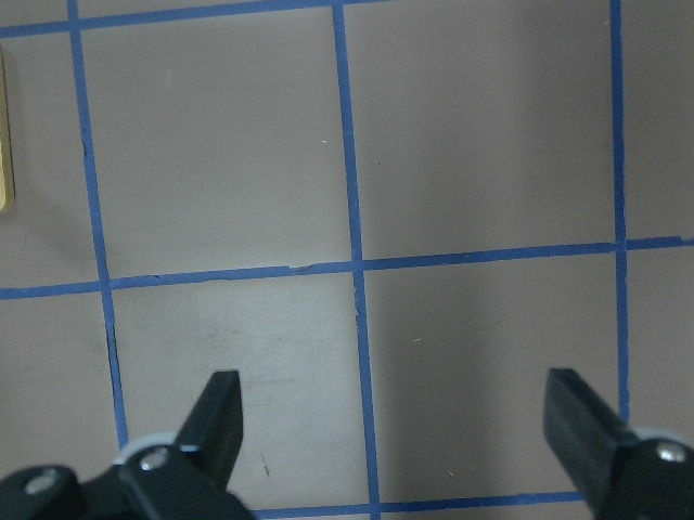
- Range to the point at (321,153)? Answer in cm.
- Approximately 46.0 centimetres.
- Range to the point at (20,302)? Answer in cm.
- Approximately 48.3 centimetres.
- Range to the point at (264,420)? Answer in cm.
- Approximately 48.8 centimetres.
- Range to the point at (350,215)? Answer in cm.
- Approximately 46.5 centimetres.
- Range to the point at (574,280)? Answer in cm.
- Approximately 46.5 centimetres.
